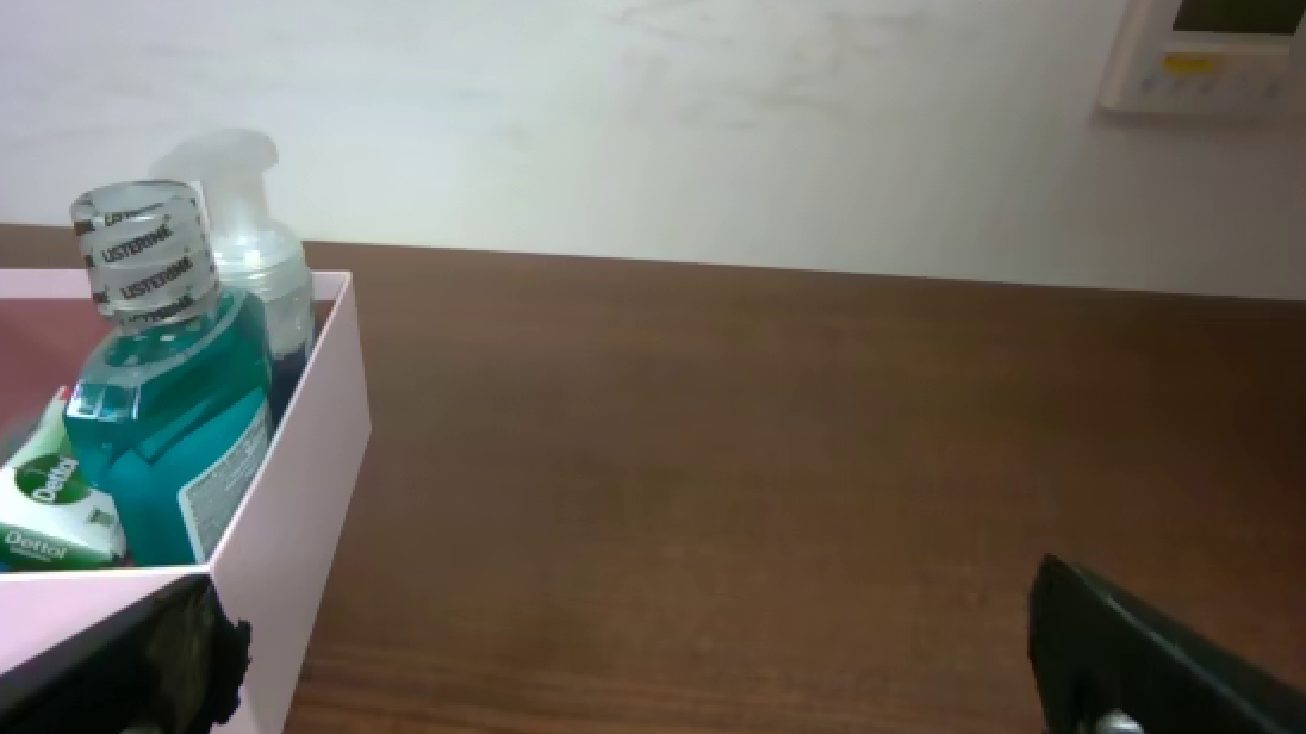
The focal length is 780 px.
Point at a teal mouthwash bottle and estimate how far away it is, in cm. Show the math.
Location: (165, 420)
Endpoints: (82, 372), (270, 372)
Size in the image = 270 - 82 = 188 px
Physical size ≈ 5.6 cm
Depth = focal length · physical size / size in the image = 780 · 5.6 / 188 = 23.2 cm
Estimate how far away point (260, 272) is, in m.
0.30
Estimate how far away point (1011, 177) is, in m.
0.58
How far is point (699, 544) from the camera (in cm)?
34.8
